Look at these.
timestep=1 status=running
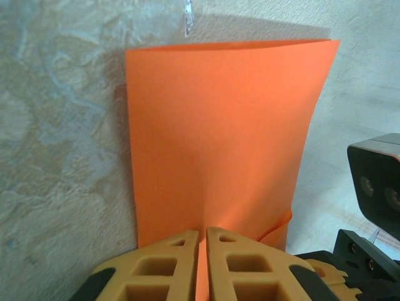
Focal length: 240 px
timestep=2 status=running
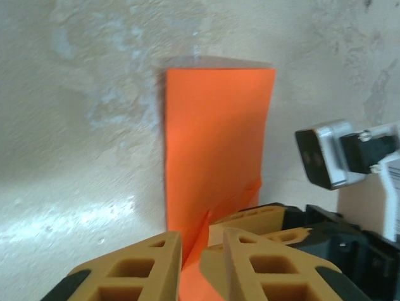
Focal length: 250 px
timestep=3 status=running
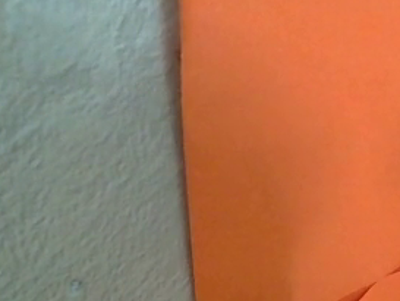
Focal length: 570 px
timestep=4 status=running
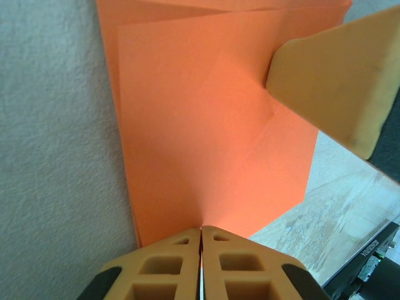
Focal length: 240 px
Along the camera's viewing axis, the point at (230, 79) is 7.4 centimetres out.
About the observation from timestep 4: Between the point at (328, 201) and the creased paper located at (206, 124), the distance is 13.6 centimetres.
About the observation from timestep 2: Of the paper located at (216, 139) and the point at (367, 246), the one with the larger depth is the paper located at (216, 139).
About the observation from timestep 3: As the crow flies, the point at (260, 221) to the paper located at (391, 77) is 2.9 centimetres.
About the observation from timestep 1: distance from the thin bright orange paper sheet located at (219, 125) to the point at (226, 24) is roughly 2.9 centimetres
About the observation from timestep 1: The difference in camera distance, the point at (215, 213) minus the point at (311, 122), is -2.8 centimetres.
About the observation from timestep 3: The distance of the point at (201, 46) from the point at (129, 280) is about 2.9 centimetres.
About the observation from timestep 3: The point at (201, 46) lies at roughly 6.5 centimetres from the camera.
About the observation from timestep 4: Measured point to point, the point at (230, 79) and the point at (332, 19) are 5.2 centimetres apart.
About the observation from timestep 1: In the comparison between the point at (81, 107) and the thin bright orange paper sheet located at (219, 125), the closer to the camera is the point at (81, 107).
